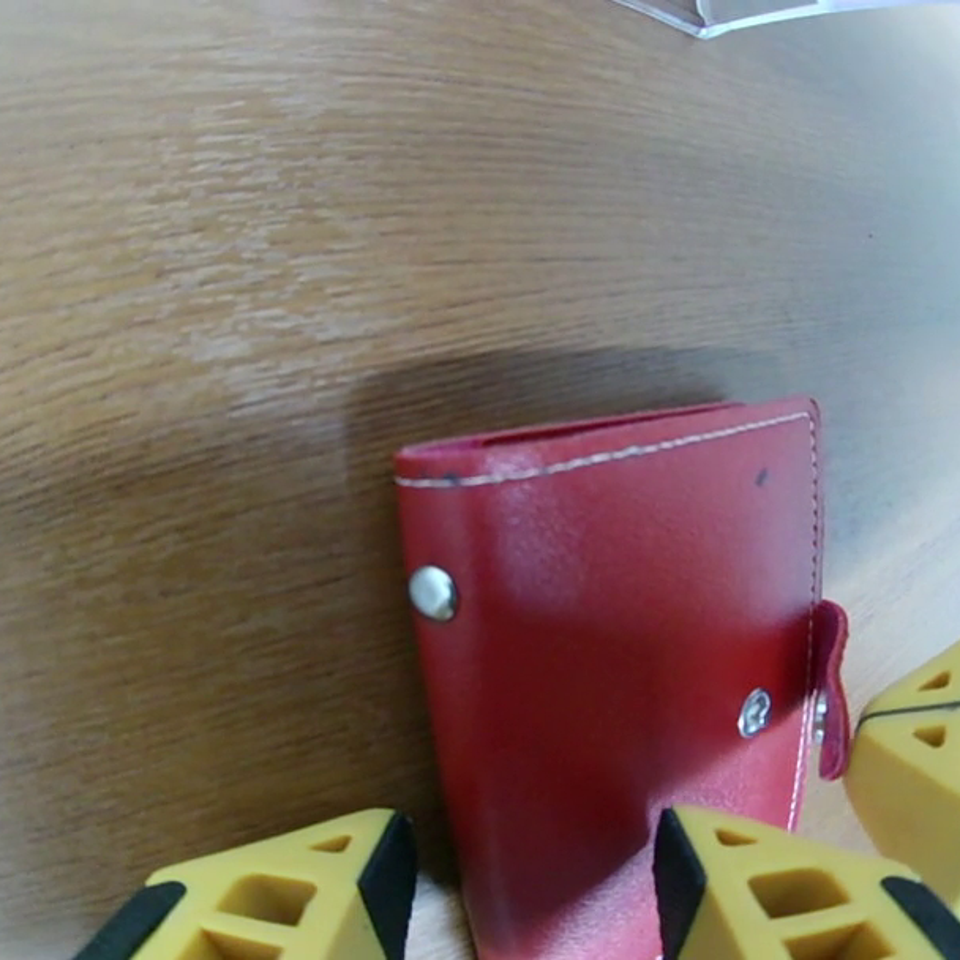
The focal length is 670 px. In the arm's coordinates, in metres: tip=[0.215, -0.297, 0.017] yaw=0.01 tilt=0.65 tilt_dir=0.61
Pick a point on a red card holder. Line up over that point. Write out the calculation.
Red card holder: at (629, 638)
Going straight down, the gripper lands at: (560, 822)
Gap right in the image ≈ 0.006 m
Gap up in the image ≈ 0.030 m
Image right, in the arm's axes = (cos(yaw), sin(yaw)) = (cos(0.01), sin(0.01)) = (1.000, 0.010)
Image up, in the arm's axes = (-sin(yaw), cos(yaw)) = (-0.010, 1.000)
Move = gap right · image right + gap up · image up = 0.006 · (1.000, 0.010) + 0.030 · (-0.010, 1.000) = (0.006, 0.030) m
Goal = tip + move = (0.215, -0.297) + (0.006, 0.030) = (0.221, -0.267) m
Length of the move = √(0.006² + 0.030²) = 0.031 m
Lined up to begin with (within 0.02 m)? 0.031 ≥ 0.02, so no
